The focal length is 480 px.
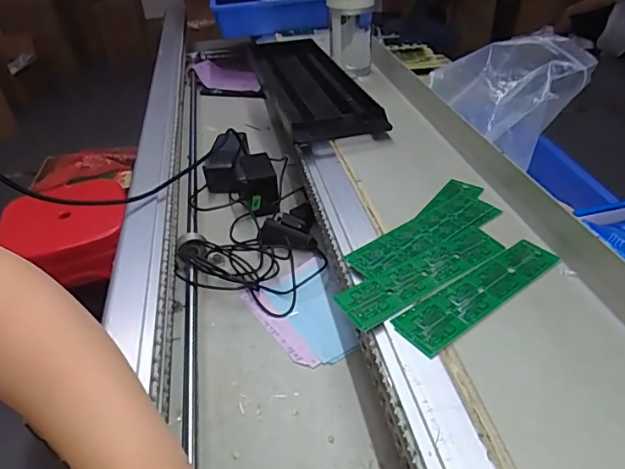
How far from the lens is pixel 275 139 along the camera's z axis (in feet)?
3.18

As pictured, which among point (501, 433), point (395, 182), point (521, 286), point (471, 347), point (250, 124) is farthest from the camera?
point (250, 124)

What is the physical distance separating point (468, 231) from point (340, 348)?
18.5 centimetres

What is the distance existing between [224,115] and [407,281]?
75.0cm

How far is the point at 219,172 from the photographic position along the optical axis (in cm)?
77.5

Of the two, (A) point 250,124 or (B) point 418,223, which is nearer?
(B) point 418,223

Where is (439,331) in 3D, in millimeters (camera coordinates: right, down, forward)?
(104, 80, 396)

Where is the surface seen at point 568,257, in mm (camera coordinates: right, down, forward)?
(242, 22, 455)

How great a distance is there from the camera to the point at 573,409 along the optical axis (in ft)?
1.11

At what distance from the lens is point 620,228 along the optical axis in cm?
44.2

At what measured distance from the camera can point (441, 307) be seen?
0.42m

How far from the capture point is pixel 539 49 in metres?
0.72

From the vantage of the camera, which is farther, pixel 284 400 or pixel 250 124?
pixel 250 124

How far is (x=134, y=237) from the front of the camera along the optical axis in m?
0.53

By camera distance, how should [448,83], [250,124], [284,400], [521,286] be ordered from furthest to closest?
[250,124]
[448,83]
[284,400]
[521,286]

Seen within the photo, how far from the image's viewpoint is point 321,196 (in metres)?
0.58

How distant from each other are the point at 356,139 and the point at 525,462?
0.47 meters

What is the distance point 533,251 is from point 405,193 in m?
0.19

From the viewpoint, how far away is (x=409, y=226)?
50.8cm

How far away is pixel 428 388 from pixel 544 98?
48.6 cm

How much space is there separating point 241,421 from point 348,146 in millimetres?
391

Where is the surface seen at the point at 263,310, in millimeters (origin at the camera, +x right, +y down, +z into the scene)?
(-59, 92, 585)

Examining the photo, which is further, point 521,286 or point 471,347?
point 521,286
